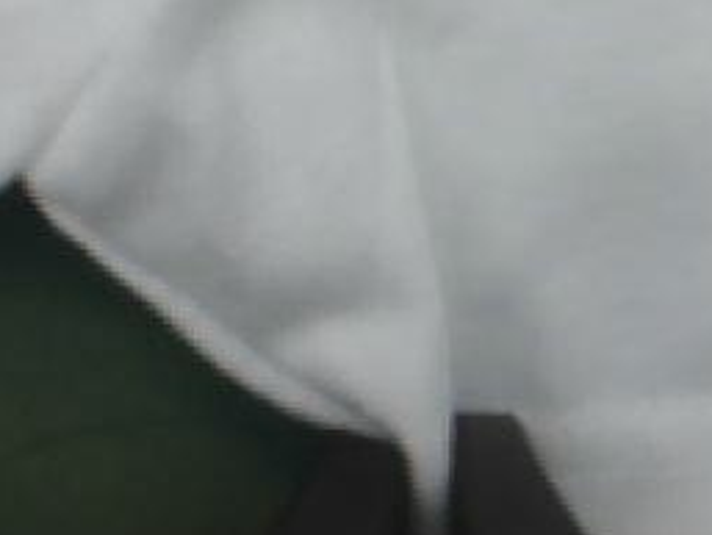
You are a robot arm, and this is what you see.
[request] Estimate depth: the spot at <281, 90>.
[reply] ~10.4 cm
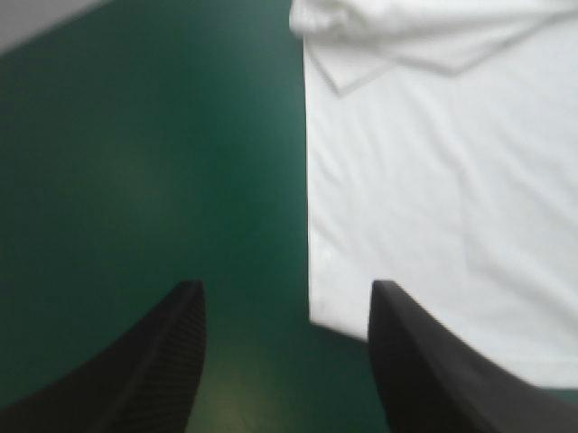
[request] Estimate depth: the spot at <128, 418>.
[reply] ~6.6 cm
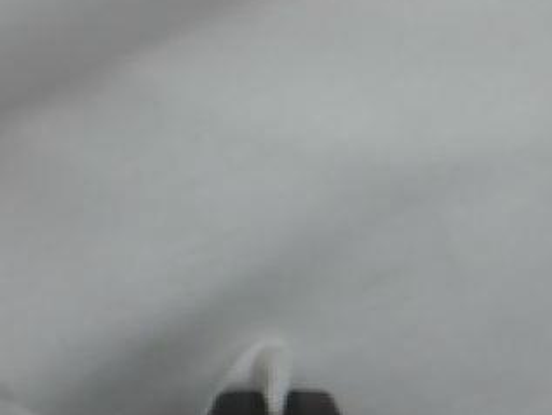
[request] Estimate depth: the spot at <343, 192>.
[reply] ~12.3 cm
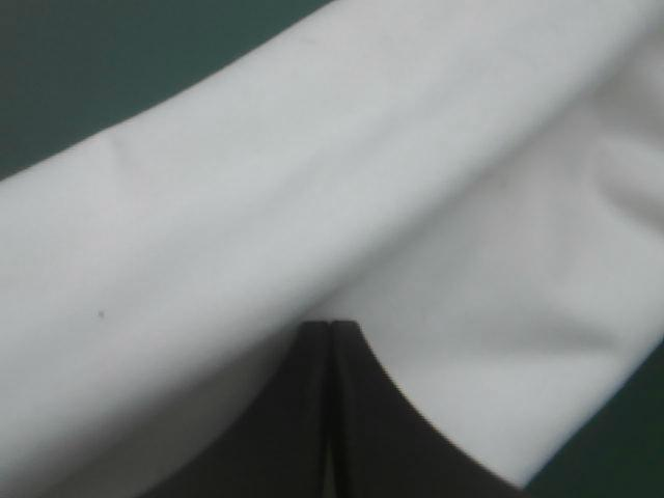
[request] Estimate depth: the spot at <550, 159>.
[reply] ~15.9 cm
